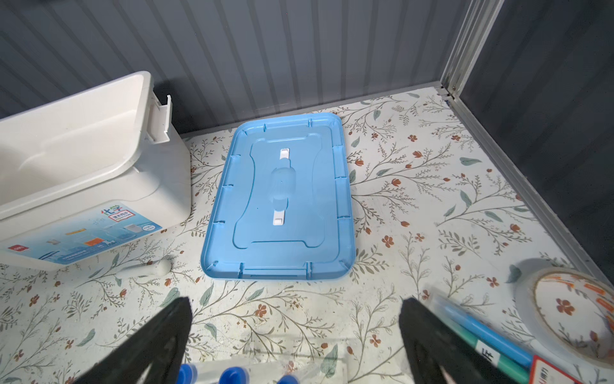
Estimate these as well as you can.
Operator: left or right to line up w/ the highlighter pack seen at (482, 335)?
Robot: Right
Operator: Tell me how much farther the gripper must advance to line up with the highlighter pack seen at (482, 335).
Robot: Approx. 80 millimetres
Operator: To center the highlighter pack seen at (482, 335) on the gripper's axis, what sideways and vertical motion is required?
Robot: 209 millimetres right and 157 millimetres down
